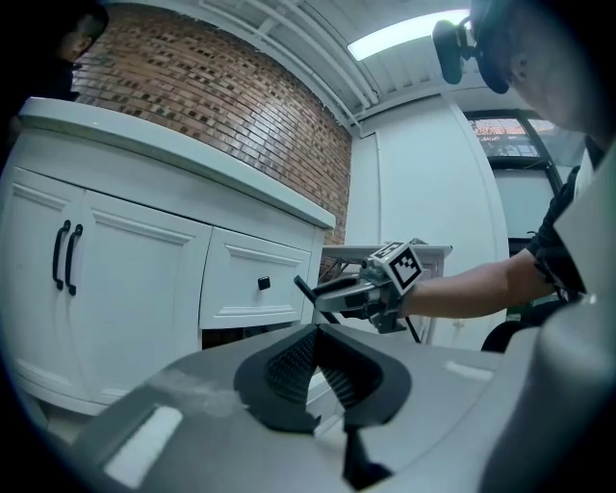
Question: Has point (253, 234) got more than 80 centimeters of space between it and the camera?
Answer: no

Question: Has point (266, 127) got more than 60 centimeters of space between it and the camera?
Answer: yes

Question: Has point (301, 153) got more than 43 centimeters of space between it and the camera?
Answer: yes

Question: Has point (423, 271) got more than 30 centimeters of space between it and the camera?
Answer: no

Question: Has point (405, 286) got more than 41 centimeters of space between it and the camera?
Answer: no

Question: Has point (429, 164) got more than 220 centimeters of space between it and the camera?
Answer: no

